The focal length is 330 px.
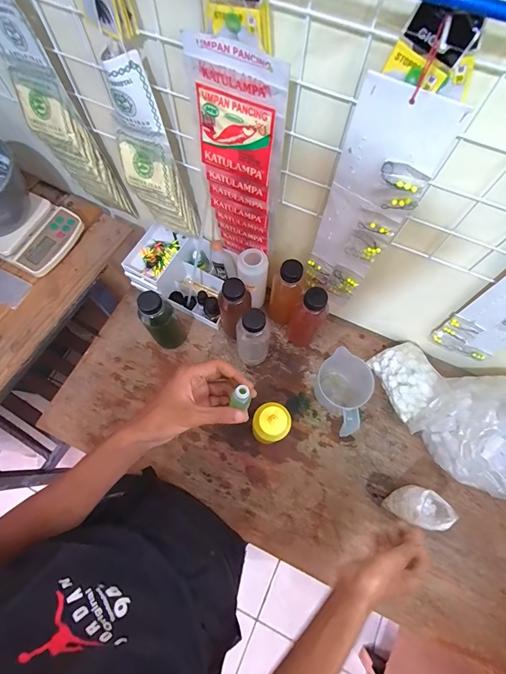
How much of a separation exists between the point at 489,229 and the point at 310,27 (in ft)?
0.990

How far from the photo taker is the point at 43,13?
15.28 inches

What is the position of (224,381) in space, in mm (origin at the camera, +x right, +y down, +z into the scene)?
(-37, 58, 424)

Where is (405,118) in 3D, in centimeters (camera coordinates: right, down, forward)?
(14.6, -20.9, 31.3)

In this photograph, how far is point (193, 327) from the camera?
2.490 ft

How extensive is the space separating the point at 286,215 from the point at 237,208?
82 mm

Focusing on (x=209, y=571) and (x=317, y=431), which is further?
(x=317, y=431)

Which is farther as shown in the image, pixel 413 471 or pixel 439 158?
pixel 413 471

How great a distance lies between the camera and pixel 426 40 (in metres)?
0.267

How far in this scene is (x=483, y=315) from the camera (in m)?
0.518

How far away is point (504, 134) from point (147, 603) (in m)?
0.569

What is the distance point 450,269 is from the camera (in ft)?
1.618

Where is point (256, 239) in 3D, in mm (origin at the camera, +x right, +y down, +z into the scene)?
(7, -178, 599)

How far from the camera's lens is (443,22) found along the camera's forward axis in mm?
253

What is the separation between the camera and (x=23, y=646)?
0.203 metres

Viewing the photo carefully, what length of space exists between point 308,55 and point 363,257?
0.256m

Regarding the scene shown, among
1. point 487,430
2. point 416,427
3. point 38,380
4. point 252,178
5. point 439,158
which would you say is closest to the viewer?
point 439,158

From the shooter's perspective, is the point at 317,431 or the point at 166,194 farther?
the point at 317,431

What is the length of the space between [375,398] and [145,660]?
580 mm

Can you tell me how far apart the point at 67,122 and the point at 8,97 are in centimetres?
27.2

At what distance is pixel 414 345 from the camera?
70.1 centimetres

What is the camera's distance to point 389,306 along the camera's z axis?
26.47 inches

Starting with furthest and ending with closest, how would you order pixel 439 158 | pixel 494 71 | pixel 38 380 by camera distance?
pixel 38 380 → pixel 439 158 → pixel 494 71
